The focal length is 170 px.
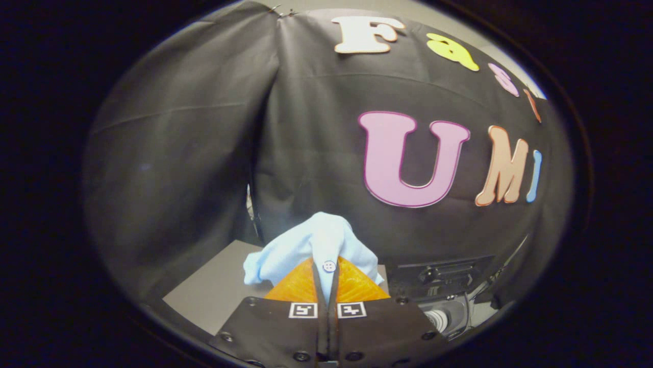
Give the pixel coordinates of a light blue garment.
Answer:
(319, 240)

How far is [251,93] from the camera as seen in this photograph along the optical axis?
32.3 centimetres

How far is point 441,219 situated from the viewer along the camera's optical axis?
45.0 centimetres

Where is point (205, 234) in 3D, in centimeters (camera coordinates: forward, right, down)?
(32.4, -31.8, 12.9)

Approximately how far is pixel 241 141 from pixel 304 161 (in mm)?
193

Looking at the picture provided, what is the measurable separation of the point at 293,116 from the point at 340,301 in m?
0.48

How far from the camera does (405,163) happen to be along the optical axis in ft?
1.39

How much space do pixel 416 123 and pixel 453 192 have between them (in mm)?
260

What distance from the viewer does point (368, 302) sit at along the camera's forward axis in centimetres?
6.3

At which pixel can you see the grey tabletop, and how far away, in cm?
(219, 291), 17.4 cm

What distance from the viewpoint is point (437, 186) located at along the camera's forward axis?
419mm

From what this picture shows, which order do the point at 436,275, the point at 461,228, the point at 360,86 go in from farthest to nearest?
the point at 461,228 → the point at 360,86 → the point at 436,275

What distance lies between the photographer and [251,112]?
0.35 metres

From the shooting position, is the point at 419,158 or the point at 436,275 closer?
the point at 436,275

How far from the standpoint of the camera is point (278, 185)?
500mm

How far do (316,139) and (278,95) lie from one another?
19.6cm

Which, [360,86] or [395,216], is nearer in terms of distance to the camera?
[360,86]

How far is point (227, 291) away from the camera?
0.18 metres

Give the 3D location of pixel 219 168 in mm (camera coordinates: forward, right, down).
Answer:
(336, -270, -62)
